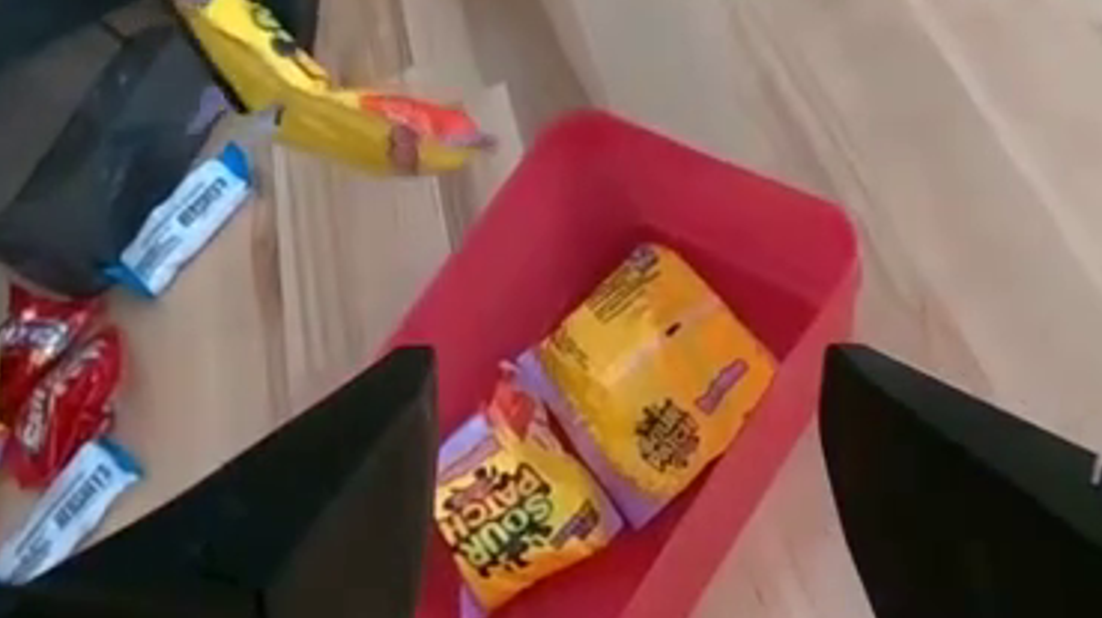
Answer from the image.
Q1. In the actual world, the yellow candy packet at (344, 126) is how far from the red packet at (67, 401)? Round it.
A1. Around 33 cm.

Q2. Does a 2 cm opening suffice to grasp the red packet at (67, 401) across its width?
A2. Nope.

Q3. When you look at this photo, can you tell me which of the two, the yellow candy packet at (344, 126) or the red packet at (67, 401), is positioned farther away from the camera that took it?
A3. The red packet.

